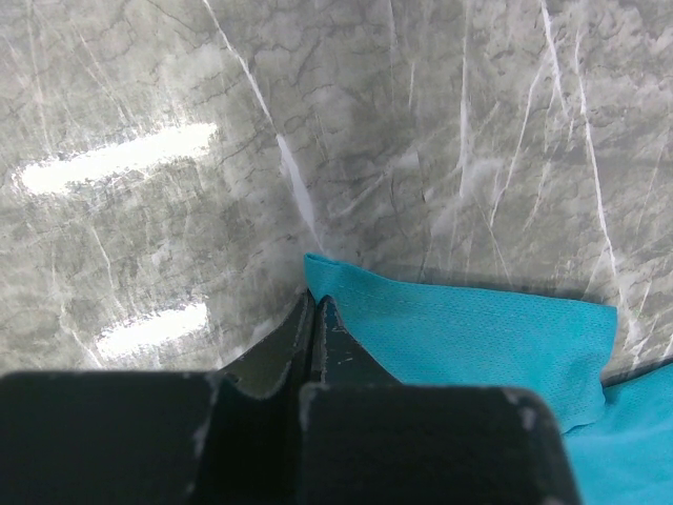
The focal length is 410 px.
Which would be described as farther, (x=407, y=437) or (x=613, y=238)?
(x=613, y=238)

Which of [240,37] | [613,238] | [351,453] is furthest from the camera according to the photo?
[613,238]

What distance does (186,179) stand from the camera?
131mm

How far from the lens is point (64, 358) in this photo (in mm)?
143

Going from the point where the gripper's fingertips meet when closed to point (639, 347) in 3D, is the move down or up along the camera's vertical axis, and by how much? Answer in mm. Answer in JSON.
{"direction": "down", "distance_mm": 26}

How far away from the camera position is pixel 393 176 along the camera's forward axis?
144 mm

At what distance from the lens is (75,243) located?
0.131 metres

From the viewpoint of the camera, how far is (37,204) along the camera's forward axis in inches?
4.94

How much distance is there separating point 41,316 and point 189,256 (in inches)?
2.10

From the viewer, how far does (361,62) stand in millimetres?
130

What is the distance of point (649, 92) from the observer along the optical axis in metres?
0.152

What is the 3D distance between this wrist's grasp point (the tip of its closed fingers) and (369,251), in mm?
27

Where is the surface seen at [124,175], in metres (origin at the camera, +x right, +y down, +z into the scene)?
(-0.066, -0.025, 0.128)

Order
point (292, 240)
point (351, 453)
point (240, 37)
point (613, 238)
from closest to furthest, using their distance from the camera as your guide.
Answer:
point (351, 453) < point (240, 37) < point (292, 240) < point (613, 238)

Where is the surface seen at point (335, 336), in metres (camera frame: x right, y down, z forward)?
(0.000, 0.020, 0.102)

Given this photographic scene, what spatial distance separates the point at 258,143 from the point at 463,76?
0.237 feet

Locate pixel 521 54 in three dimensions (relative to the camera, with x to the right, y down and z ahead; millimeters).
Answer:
(63, -68, 139)

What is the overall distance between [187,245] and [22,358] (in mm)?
70

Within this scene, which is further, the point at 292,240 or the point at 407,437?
the point at 292,240

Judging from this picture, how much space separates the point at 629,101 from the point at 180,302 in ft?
0.591

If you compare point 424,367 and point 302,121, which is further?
point 424,367

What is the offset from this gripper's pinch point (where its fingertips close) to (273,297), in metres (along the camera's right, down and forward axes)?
(-0.016, -0.002, 0.001)

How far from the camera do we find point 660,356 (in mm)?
198

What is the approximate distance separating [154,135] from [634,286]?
203 millimetres

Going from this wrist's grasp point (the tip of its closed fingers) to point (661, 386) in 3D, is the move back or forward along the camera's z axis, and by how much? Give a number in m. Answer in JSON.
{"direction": "forward", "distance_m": 0.048}

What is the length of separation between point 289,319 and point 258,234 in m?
0.039

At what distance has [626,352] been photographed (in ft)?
0.633
